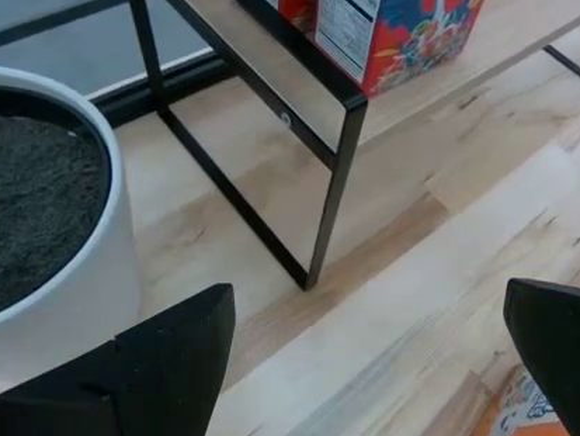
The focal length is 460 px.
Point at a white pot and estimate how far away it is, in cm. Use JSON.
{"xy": [80, 308], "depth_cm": 19.0}
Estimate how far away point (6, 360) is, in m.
0.18
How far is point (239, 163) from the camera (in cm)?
37.0
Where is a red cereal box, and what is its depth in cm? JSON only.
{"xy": [396, 10], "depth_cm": 18.2}
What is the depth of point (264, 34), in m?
0.23
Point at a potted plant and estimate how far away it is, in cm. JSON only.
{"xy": [6, 273], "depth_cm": 18.1}
